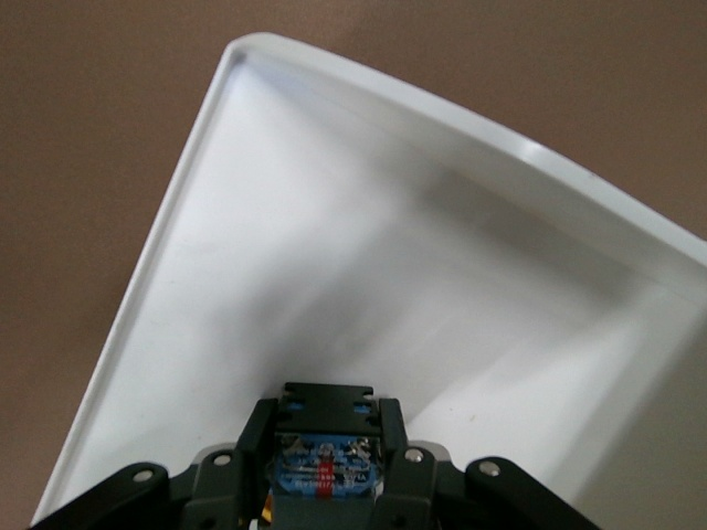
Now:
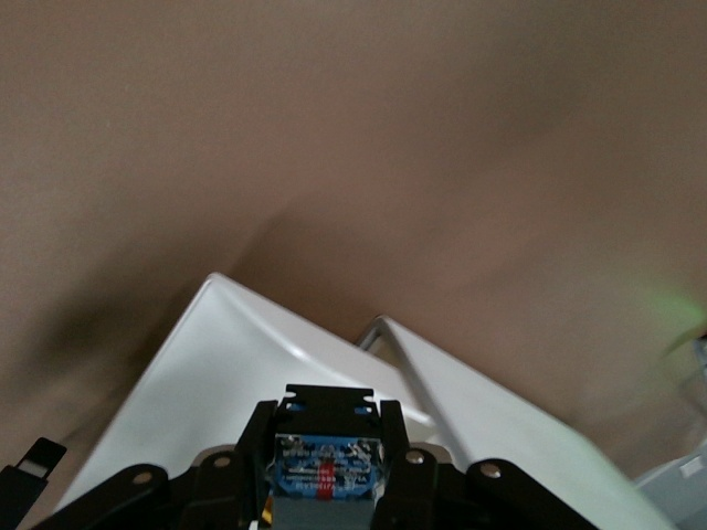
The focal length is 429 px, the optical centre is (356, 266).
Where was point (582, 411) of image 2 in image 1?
out of view
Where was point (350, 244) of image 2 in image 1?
[479, 88]
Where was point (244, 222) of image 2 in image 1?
hidden
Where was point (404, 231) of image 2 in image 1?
[569, 55]
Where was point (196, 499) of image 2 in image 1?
on the gripper
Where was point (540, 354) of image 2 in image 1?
out of view
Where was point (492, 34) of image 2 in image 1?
out of view
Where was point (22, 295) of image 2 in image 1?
out of view
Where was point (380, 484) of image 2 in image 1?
moved
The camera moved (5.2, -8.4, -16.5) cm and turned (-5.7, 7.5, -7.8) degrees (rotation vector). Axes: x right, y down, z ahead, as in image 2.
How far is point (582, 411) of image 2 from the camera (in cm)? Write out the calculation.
Match in image 1: out of view, so can't triangulate
Estimated depth ≈ 54.3 cm
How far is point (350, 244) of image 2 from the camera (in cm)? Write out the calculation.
Match in image 1: (479, 88)
Lens distortion: small
With the camera's turn undone = (479, 88) rotated by (5.7, -7.5, 7.8) degrees = (450, 58)
Parallax in y = 58 − 244 = -186 px
Pixels from centre = 58 − 266 = -208 px
Depth = (focal length × move down − pixels from centre × move ahead) ÷ parallax = (429 × (-8.4) − (-208) × (-16.5)) ÷ (-186) = (-3603.6 − 3432) ÷ (-186) = -7035.6 ÷ (-186) = 37.8 cm
